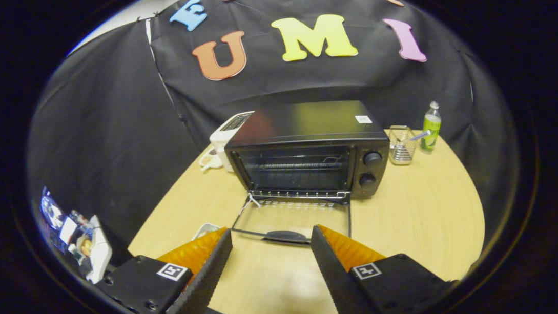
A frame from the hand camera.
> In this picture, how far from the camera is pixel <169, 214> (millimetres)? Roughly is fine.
I'd estimate 472 mm.
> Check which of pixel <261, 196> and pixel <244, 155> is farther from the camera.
Pixel <261, 196>, it's more distant.
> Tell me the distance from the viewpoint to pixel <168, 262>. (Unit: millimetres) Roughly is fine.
Pixel <168, 262> sits about 64 mm away.
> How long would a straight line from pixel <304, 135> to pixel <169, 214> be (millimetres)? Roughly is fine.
555 mm
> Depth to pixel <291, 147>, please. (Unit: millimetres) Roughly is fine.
About 315 mm.
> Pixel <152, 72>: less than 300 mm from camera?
No.
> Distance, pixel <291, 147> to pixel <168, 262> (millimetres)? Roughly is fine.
284 mm or so.
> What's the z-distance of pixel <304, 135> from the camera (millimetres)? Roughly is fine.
Approximately 321 mm.
